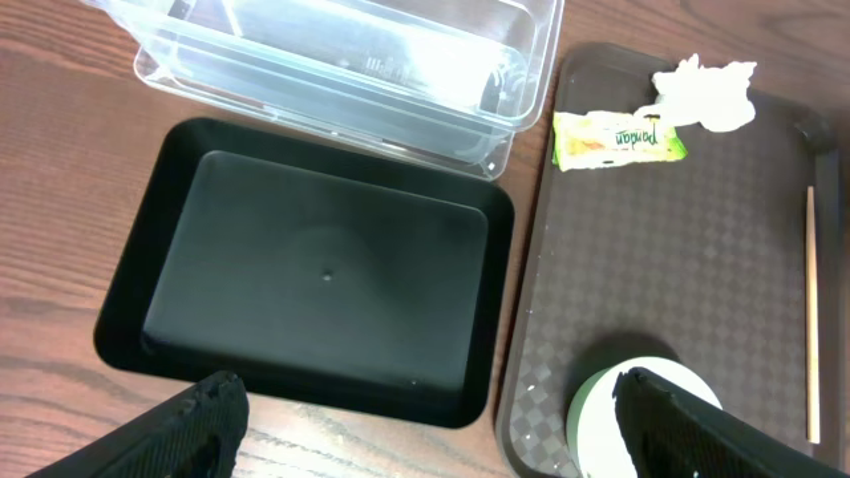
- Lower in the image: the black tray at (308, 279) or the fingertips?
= the fingertips
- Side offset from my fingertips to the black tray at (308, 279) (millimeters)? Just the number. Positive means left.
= 95
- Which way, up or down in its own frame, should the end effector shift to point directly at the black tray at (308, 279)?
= down
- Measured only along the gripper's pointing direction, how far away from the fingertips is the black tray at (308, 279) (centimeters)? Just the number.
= 22.2
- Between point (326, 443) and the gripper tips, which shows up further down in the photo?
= point (326, 443)
